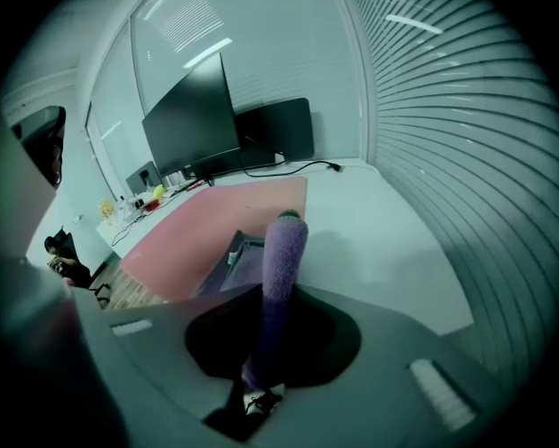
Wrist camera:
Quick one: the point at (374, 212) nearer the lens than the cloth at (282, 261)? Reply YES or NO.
NO
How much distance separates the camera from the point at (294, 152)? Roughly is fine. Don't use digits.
five hundred forty-nine millimetres
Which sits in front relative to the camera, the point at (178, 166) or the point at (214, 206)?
the point at (214, 206)
